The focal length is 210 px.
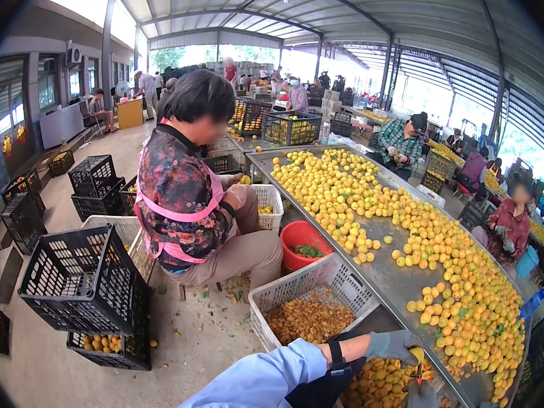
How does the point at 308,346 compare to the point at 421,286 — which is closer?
the point at 308,346

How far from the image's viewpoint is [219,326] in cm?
88.2

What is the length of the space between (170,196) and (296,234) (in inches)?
33.69

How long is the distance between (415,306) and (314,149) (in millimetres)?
1467

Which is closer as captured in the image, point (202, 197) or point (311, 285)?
point (202, 197)

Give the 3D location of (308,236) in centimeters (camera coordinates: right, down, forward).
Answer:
(22.4, 19.4, 125.1)

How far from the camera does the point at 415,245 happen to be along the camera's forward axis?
0.85 metres

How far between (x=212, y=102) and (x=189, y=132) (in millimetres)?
119

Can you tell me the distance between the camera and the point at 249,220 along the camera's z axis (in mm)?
1087

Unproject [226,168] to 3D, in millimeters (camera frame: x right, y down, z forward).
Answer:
(-414, -328, 1852)

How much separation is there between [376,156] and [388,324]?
1.65 meters

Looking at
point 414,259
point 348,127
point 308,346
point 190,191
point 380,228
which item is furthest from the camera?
point 348,127

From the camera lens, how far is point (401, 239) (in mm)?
936

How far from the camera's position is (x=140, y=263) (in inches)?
38.05

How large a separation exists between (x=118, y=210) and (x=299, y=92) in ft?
10.10

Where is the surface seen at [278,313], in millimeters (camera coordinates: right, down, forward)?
(31, 544, 945)

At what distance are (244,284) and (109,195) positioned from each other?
127.3cm

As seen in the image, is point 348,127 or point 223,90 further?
point 348,127

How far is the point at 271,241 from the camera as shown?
773 mm

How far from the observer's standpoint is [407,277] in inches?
28.51

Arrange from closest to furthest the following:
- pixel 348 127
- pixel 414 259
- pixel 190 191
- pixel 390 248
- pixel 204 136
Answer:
pixel 190 191 → pixel 204 136 → pixel 414 259 → pixel 390 248 → pixel 348 127

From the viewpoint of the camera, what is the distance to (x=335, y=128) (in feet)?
13.76

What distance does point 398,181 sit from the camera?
149.5cm
